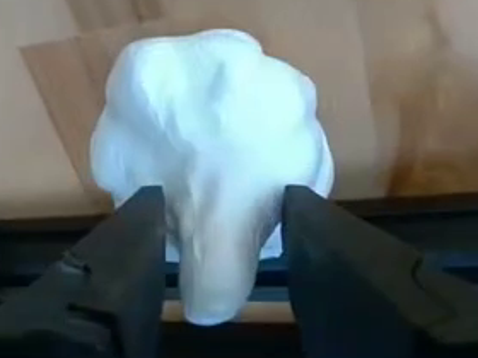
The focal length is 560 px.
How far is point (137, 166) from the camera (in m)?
0.11
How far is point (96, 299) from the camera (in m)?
0.06
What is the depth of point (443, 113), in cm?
13.2
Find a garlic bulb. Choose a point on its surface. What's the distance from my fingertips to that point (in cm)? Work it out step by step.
Where the fingertips would meet: at (236, 215), depth: about 10.9 cm
Garlic bulb: at (212, 159), depth: about 10.4 cm
Forward = object depth - fingertip depth = 10.4 - 10.9 = -0.5 cm
Right of the fingertips: about -0.5 cm
Down from the fingertips: about -1.1 cm
Distance = sqrt(forward^2 + right^2 + down^2) = sqrt((-0.5)^2 + (-0.5)^2 + (-1.1)^2) = 1.3 cm
